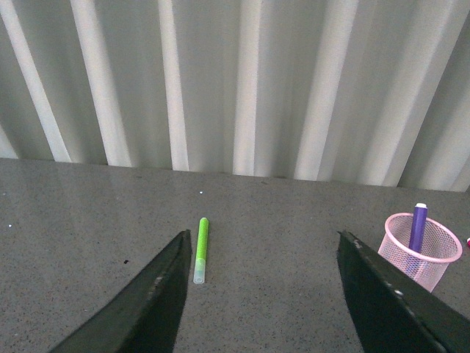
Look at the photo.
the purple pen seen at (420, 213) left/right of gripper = right
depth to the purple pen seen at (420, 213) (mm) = 397
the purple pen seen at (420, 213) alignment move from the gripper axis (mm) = right by 245; down by 168
